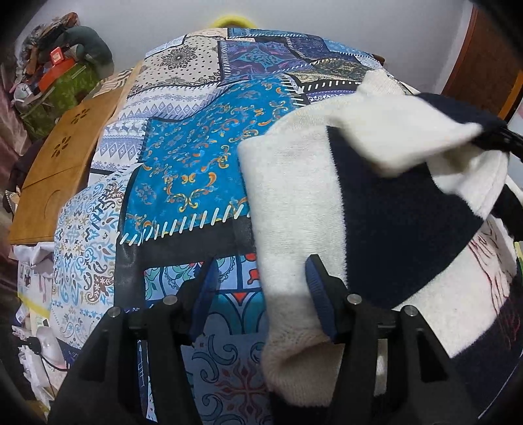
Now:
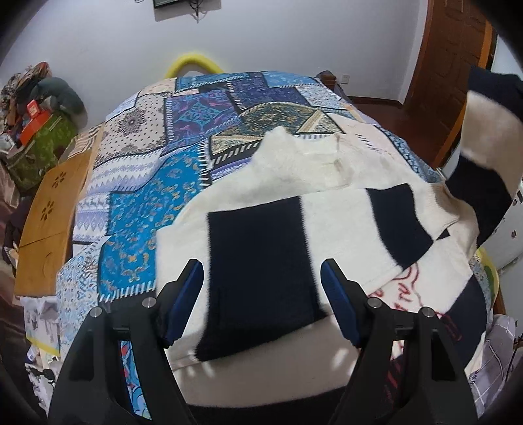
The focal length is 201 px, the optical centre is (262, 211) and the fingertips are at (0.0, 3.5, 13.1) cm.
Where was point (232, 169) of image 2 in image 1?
[333, 95]
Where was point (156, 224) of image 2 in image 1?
[230, 140]
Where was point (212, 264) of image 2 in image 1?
[341, 183]
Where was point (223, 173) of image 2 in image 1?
[321, 97]
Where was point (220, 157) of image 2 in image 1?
[310, 85]
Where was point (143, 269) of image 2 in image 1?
[205, 192]
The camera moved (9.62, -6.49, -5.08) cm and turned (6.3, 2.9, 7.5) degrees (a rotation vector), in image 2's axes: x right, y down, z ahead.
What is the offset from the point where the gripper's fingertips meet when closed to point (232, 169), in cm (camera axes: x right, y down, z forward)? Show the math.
In image 1: (333, 95)
Lens distortion: too large to triangulate
Depth ≈ 26.6 cm
Right of the camera = (x - centre x) × depth / focal length = (232 - 262) × 26.6 / 201 = -4.0 cm
Down from the camera = (y - centre y) × depth / focal length = (169 - 211) × 26.6 / 201 = -5.6 cm
Offset = (right, down, depth) - fingertips = (-4.0, -5.6, 26.6) - (0.0, 3.5, 13.1) = (-4.0, -9.1, 13.5) cm
Between the fingers? no
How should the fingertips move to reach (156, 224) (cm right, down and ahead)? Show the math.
In image 1: (230, 140)
Lens distortion: too large to triangulate
Depth ≈ 25.2 cm
Right of the camera ≈ -14.8 cm
Down from the camera ≈ 1.9 cm
Offset = (right, down, depth) - fingertips = (-14.8, 1.9, 25.2) - (0.0, 3.5, 13.1) = (-14.8, -1.6, 12.1) cm
Between the fingers? no
